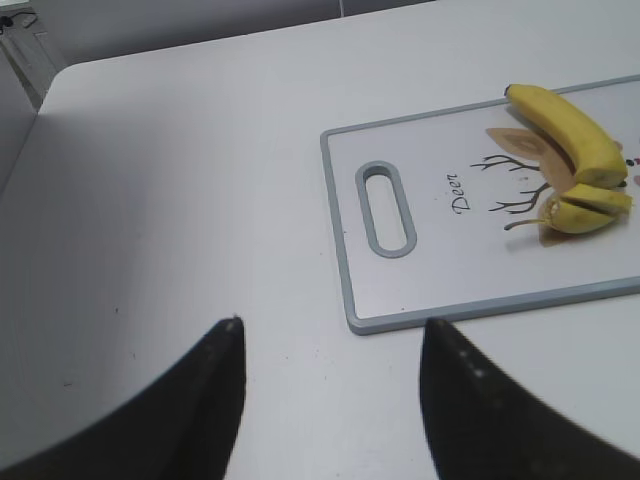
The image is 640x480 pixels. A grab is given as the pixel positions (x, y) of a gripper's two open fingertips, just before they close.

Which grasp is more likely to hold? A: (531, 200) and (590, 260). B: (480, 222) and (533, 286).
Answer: A

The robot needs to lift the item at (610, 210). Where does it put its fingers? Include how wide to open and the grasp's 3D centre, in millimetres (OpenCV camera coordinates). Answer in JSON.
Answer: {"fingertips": [[549, 188], [594, 262]], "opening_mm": 75, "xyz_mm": [193, 0, 383]}

